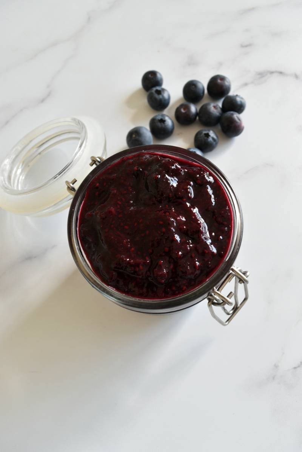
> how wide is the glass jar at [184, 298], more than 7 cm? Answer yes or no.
yes
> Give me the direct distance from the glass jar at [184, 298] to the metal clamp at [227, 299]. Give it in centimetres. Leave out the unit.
2.6
